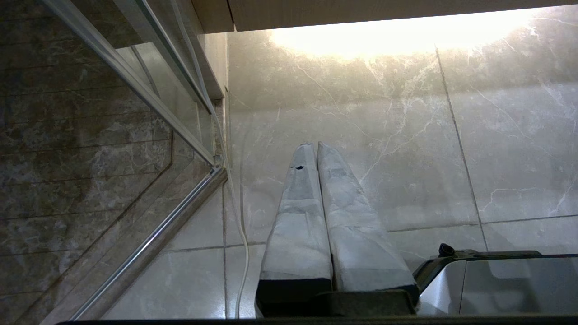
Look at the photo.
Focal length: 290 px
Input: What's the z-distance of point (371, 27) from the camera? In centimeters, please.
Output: 79.0
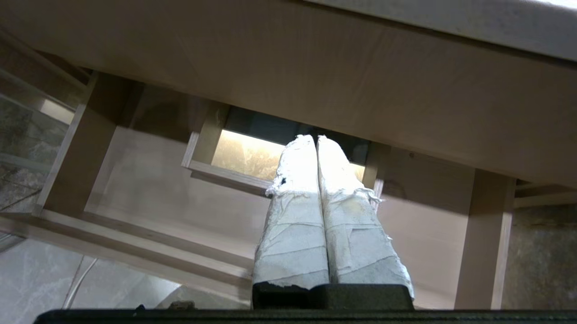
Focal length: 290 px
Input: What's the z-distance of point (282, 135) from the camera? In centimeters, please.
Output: 78.2
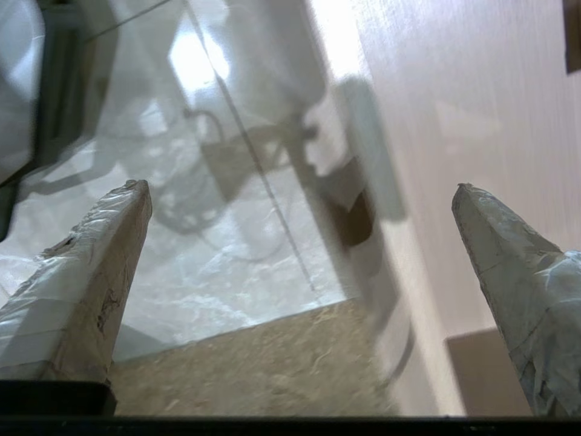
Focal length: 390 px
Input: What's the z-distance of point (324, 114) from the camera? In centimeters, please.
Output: 57.2
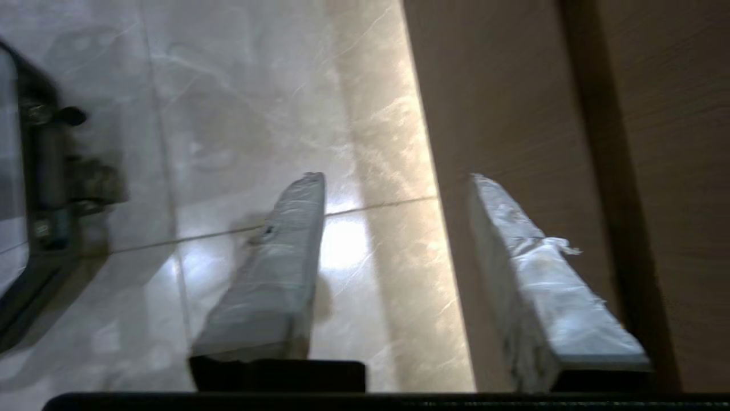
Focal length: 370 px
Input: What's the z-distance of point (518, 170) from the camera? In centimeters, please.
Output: 29.9
